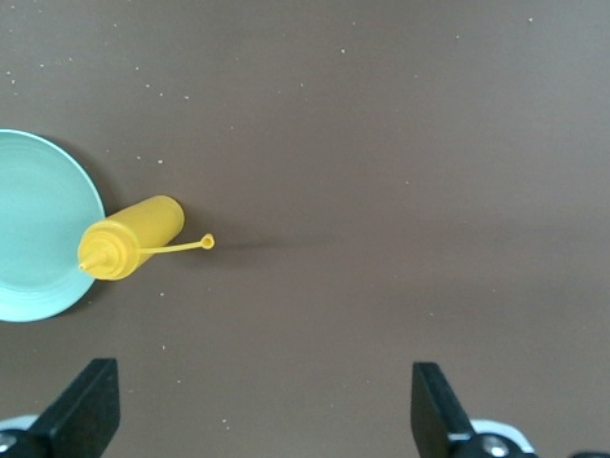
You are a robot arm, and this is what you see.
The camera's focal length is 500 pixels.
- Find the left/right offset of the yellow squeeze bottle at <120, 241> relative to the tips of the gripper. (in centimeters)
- Left: 12.6 centimeters
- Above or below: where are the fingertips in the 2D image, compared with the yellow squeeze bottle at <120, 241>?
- Below
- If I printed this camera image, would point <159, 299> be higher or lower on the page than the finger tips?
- Higher
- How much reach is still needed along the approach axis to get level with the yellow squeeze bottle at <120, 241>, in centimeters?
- ~21.9 centimeters
